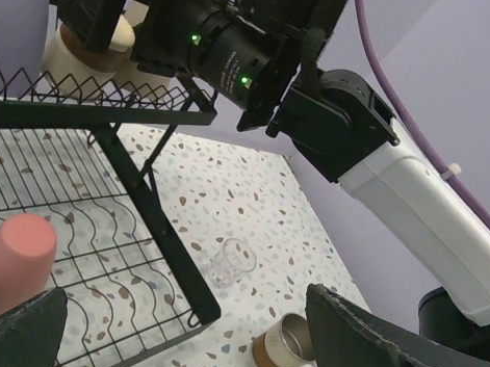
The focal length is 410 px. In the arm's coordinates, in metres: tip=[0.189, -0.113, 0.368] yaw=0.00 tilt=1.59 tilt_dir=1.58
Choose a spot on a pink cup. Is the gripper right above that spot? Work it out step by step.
Pink cup: at (17, 259)
Spot straight below the gripper: below the image
Gap right in the image ≈ -0.059 m
Gap up in the image ≈ 0.156 m
Image right, in the arm's axes = (cos(yaw), sin(yaw)) = (cos(0.00), sin(0.00)) = (1.000, 0.000)
Image up, in the arm's axes = (-sin(yaw), cos(yaw)) = (0.000, 1.000)
Move = gap right · image right + gap up · image up = -0.059 · (1.000, 0.000) + 0.156 · (0.000, 1.000) = (-0.059, 0.156) m
Target = tip + move = (0.189, -0.113) + (-0.059, 0.156) = (0.130, 0.043) m
Distance to move = √((-0.059)² + 0.156²) = 0.167 m
Lined up (within 0.02 m)? 0.167 ≥ 0.02, so no
